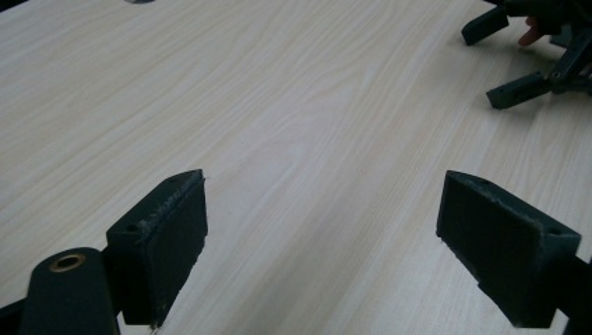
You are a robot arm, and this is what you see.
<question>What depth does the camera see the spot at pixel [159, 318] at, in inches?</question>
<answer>It's roughly 2.7 inches from the lens.</answer>
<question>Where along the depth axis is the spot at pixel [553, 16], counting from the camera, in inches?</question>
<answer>It's 10.7 inches away.</answer>
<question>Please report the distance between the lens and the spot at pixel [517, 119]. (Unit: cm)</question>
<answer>27.3 centimetres.</answer>
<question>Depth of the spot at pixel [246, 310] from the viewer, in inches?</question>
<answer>Approximately 7.2 inches.</answer>
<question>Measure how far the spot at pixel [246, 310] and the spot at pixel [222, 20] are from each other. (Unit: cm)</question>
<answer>About 29.7 centimetres.</answer>
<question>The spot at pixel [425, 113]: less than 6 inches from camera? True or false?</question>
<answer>False</answer>
